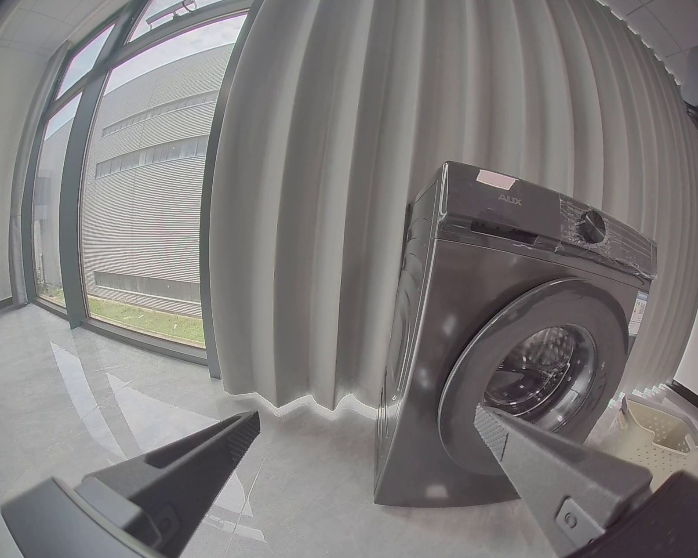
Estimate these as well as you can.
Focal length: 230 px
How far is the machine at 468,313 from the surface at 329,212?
52.8 cm
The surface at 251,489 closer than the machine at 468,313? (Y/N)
N
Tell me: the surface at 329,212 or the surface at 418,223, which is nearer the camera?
the surface at 418,223
